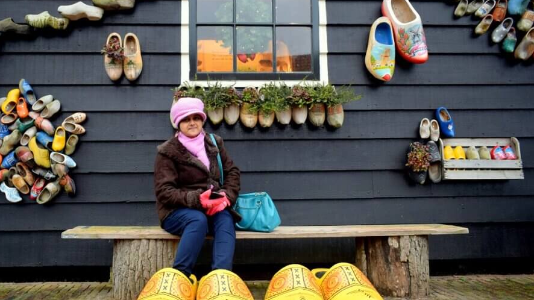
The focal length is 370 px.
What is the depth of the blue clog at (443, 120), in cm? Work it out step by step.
Edges: (439, 107), (451, 137)
Physical span ≈ 26.2 cm
Span in pixels = √((451 − 439)² + (137 − 107)²) = 32 px
Distance = focal length × physical span / span in pixels = 370 × 26.2 / 32 = 302.9 cm
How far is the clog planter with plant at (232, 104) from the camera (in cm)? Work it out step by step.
Edges: (233, 87), (230, 125)
Physical span ≈ 29.5 cm
Span in pixels = √((233 − 230)² + (125 − 87)²) = 38 px
Distance = focal length × physical span / span in pixels = 370 × 29.5 / 38 = 287.2 cm
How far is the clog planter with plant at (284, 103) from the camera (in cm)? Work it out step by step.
Edges: (283, 85), (283, 125)
Physical span ≈ 31.3 cm
Span in pixels = 125 − 85 = 40 px
Distance = focal length × physical span / span in pixels = 370 × 31.3 / 40 = 289.5 cm
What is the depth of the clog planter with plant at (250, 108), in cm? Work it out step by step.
Edges: (250, 87), (248, 128)
Physical span ≈ 31.5 cm
Span in pixels = √((250 − 248)² + (128 − 87)²) = 41 px
Distance = focal length × physical span / span in pixels = 370 × 31.5 / 41 = 284.3 cm
